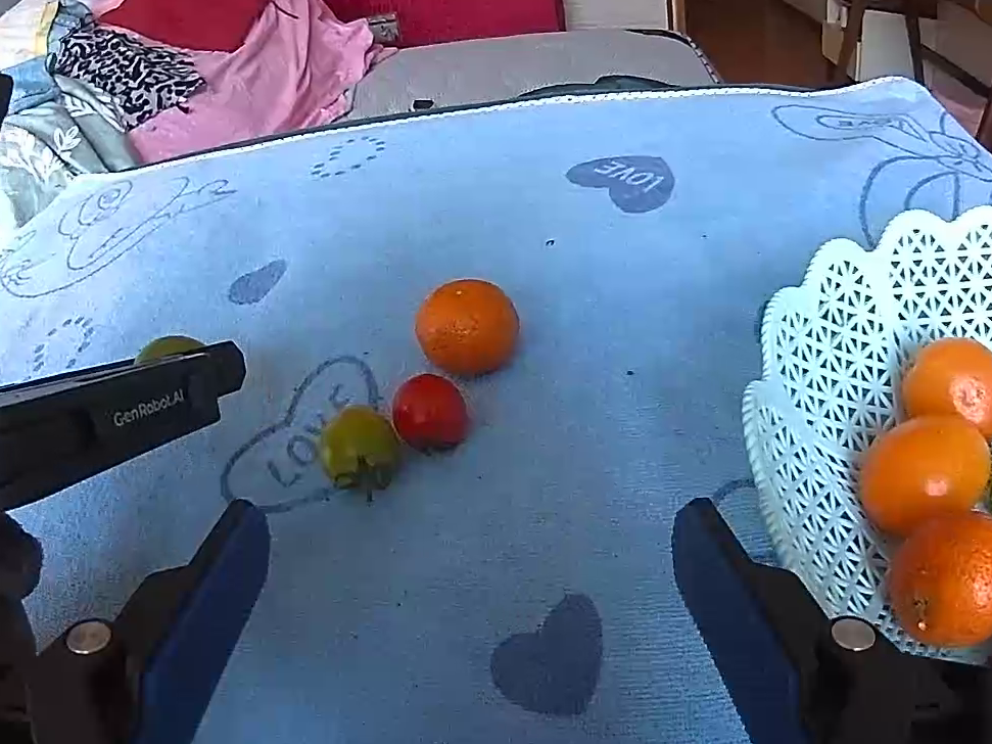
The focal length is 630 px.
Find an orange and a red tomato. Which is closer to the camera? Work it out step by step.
Orange: pixel (463, 323), depth ≈ 23.7 cm
Red tomato: pixel (429, 410), depth ≈ 21.5 cm
Depths: 21.5 < 23.7
Answer: red tomato
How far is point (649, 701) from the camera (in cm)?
14.3
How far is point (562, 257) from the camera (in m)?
0.300
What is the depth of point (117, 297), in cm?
34.4
